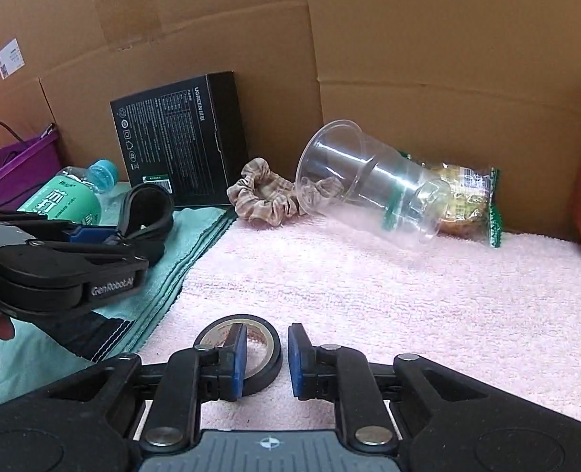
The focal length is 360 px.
Query: Distance, the pink towel at pixel <403, 290> to the spot at pixel <393, 78>? Measure in centimeters.
Result: 11.7 cm
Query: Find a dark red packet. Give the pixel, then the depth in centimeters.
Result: Not found
Query: Where in the image do you see a snack packet, and how far from the camera (in centimeters)?
Result: <465, 202>, 18.9 cm
